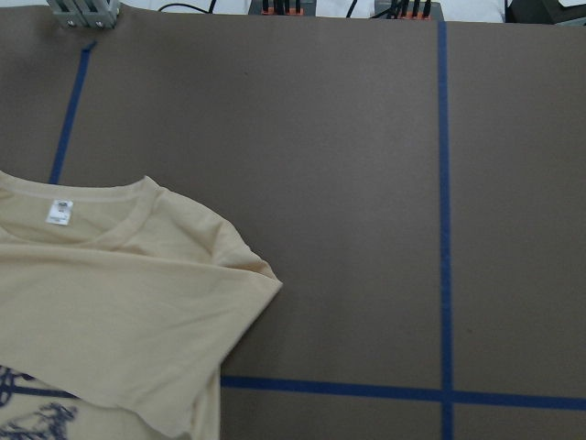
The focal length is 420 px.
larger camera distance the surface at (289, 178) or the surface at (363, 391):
the surface at (289, 178)
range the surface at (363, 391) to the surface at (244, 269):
15.2 centimeters
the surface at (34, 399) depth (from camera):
36.5 centimeters
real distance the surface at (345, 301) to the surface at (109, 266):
22.9 centimeters
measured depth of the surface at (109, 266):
40.9 centimeters
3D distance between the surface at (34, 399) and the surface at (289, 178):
30.4 centimeters
